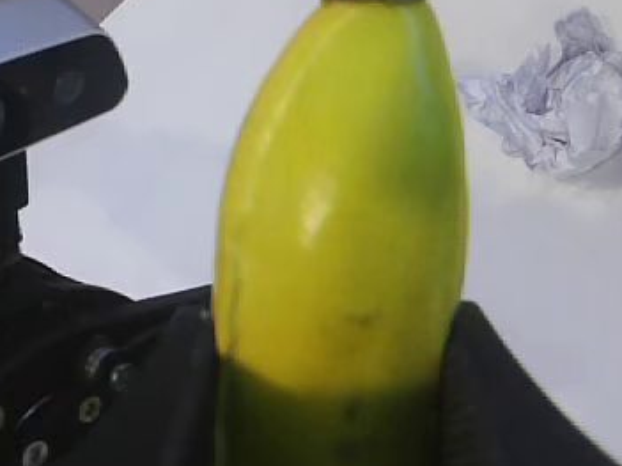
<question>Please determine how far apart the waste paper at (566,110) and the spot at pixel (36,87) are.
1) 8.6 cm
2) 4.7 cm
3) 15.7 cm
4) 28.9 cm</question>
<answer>4)</answer>
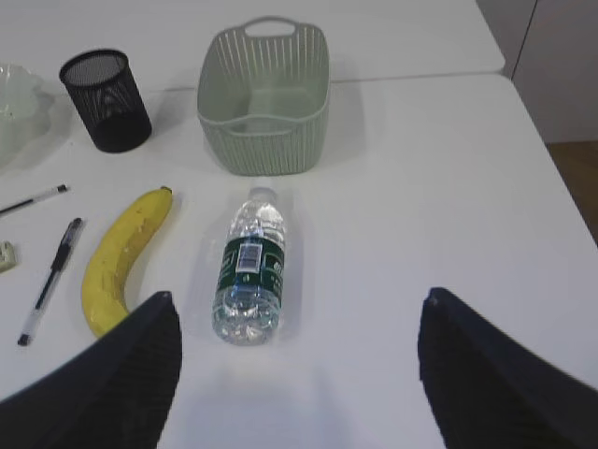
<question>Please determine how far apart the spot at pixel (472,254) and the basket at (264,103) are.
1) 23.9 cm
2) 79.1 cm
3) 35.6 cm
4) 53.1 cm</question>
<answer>3)</answer>
